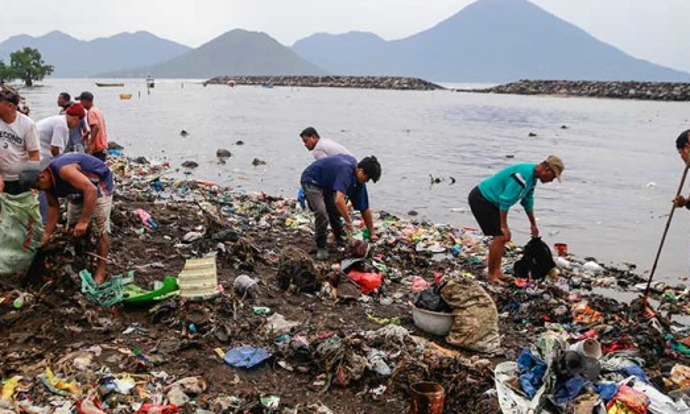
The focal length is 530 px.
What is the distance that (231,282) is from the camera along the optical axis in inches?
244

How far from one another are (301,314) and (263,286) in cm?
82

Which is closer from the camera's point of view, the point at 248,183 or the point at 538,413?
the point at 538,413

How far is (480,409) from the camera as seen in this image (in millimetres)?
4051

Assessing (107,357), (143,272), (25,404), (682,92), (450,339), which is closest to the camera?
(25,404)

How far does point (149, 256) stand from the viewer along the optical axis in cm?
684

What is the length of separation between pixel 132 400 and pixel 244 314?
68.1 inches

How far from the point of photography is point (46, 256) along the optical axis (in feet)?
16.2

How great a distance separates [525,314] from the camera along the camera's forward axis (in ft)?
20.6

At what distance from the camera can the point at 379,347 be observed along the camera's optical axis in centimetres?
475

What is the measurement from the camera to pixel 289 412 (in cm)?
375

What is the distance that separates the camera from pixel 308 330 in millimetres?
5064

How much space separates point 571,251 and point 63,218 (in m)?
8.64

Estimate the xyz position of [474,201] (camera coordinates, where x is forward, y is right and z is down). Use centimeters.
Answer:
(683, 160, -7)

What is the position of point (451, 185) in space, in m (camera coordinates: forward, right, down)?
(15.61, 3.03, -0.63)

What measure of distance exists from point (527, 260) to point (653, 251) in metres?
4.26

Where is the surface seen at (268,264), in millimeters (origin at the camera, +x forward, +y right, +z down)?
(7082, -1042, 776)

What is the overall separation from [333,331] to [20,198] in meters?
3.39

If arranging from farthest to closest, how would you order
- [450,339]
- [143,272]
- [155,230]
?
[155,230] > [143,272] > [450,339]

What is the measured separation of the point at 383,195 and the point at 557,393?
10358mm

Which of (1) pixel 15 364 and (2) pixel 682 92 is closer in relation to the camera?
(1) pixel 15 364

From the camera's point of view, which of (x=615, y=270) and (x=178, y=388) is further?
(x=615, y=270)

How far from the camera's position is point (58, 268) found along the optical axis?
4.93 meters
